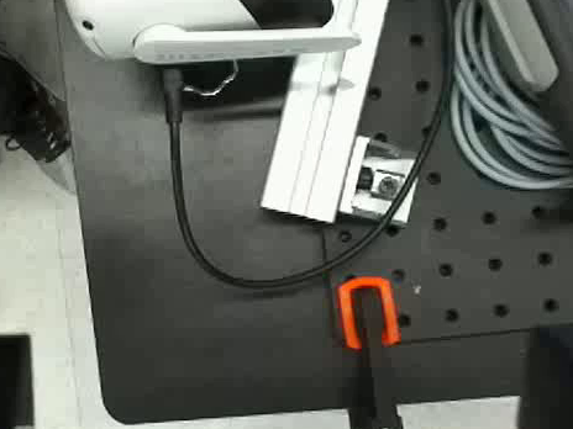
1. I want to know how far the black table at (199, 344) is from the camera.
Roughly 56.4 centimetres.
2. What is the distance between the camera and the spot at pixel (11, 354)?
Close to 14.0 centimetres.
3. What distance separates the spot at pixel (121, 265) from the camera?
I'd say 56.4 centimetres.
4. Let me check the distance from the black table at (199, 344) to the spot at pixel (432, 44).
It's about 22.6 centimetres.
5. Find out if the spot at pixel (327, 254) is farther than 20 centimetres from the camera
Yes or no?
yes
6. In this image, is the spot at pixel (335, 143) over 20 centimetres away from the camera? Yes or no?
yes
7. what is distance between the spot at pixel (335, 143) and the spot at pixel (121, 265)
15.1 centimetres
